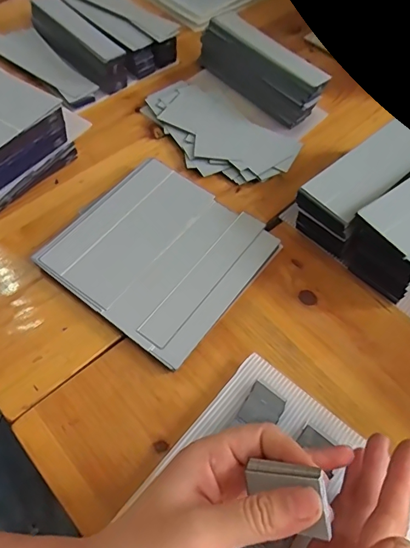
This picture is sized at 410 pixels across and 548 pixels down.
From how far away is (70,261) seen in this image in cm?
37.4

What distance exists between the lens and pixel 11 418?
319 millimetres

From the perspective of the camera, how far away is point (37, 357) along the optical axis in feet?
1.13

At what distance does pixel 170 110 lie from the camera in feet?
1.59

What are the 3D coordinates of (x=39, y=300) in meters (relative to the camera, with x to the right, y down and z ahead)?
(-0.140, 0.022, 0.368)

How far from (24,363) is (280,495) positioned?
226 millimetres

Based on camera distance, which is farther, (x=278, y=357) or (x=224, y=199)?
(x=224, y=199)

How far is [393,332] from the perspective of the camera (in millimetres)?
376

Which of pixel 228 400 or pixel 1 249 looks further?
pixel 1 249

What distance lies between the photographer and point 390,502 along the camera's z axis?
235mm

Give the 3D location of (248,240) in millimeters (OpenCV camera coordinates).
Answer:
(40, -31, 401)

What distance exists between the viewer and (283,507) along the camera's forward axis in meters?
0.20

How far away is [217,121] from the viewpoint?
477mm

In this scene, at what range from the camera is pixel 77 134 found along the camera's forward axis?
0.43m

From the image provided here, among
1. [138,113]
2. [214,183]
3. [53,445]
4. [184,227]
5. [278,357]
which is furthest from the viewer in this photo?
[138,113]

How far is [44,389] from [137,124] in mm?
300

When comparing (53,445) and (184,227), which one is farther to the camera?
(184,227)

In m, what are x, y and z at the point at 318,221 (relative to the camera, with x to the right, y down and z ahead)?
(0.101, -0.046, 0.385)

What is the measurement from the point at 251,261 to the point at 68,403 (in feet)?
0.62

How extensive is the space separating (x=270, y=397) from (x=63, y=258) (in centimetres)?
20.6

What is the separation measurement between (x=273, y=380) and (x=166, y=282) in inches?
4.72

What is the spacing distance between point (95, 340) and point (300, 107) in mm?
322

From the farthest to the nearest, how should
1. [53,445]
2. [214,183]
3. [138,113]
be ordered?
[138,113] → [214,183] → [53,445]
